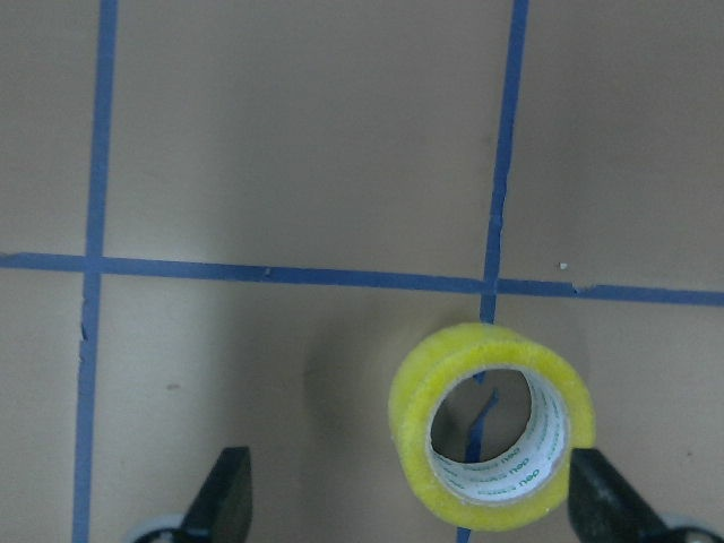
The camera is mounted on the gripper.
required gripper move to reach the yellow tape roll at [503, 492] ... right: 6.5 cm; down: 7.8 cm; forward: 12.3 cm
